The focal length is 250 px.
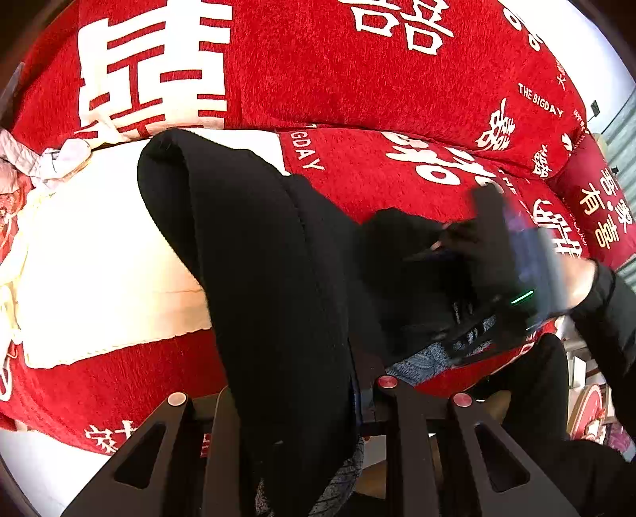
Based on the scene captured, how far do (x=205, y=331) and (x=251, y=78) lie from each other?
404 millimetres

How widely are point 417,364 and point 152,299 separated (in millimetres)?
300

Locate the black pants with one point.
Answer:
(262, 255)

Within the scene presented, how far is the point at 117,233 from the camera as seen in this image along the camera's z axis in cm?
24.2

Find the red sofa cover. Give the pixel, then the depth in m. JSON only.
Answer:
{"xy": [358, 80], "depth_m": 0.351}

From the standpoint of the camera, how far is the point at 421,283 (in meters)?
0.269

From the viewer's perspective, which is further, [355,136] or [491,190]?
[355,136]

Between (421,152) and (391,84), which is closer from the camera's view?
(391,84)

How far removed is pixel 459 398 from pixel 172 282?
11.07 inches

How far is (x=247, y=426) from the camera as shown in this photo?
2.28 inches

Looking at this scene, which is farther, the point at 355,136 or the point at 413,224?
the point at 355,136

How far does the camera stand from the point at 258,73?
0.314 m

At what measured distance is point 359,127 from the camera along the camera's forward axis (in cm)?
46.7

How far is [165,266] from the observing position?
9.74 inches

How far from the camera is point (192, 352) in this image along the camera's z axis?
22.1 centimetres

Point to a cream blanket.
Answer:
[99, 259]

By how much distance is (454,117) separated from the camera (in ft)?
1.458

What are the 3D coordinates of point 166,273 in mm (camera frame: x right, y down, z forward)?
(-179, 4, 245)

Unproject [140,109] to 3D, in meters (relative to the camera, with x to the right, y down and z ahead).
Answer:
(-0.311, -0.274, 0.265)

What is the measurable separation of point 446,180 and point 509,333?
37.3 centimetres
